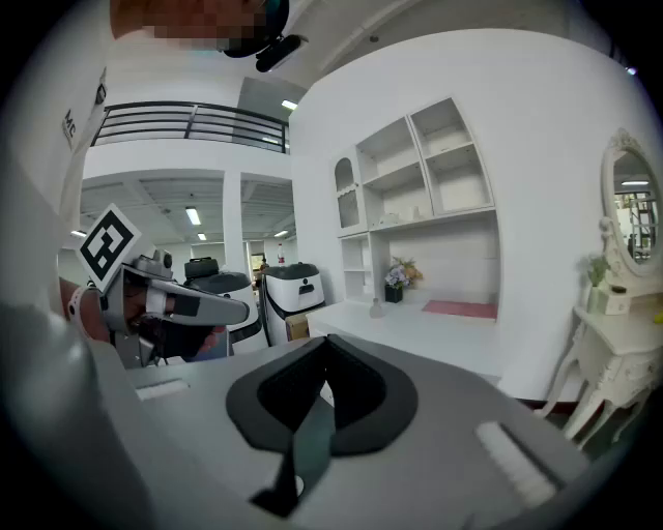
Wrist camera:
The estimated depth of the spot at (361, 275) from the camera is 145 centimeters.
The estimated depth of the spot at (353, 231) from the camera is 122 centimeters.
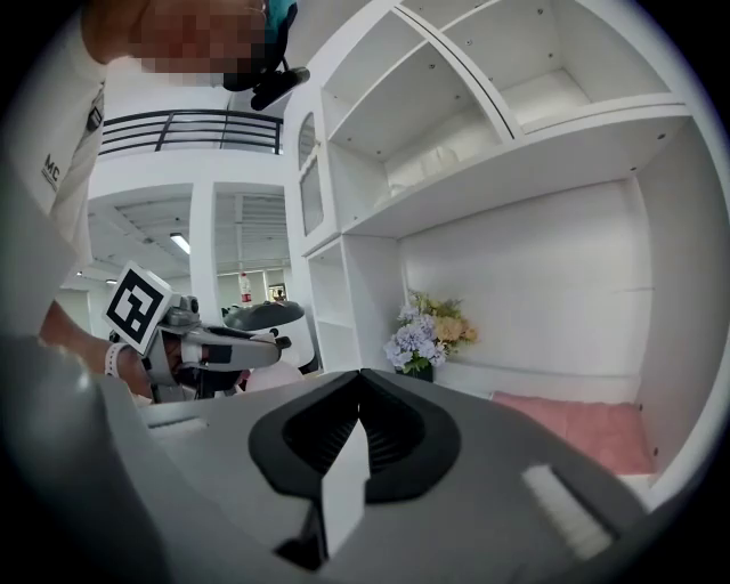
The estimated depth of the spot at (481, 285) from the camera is 40 centimeters.
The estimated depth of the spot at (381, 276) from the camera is 52 centimeters.
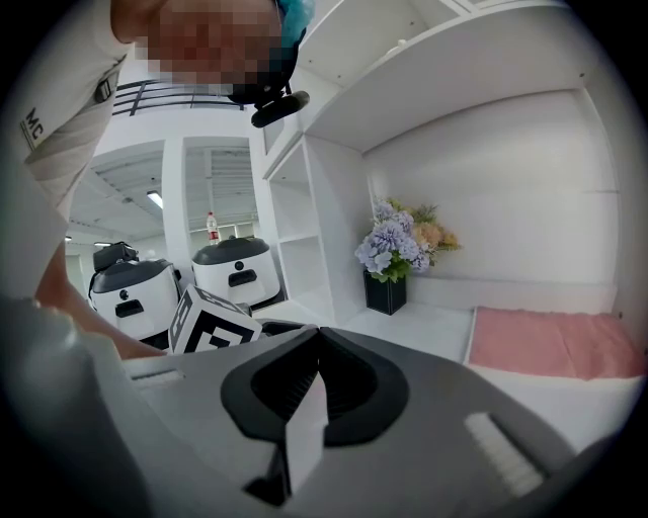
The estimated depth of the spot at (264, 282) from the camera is 91 centimeters.
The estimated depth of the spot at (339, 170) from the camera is 36 centimeters.
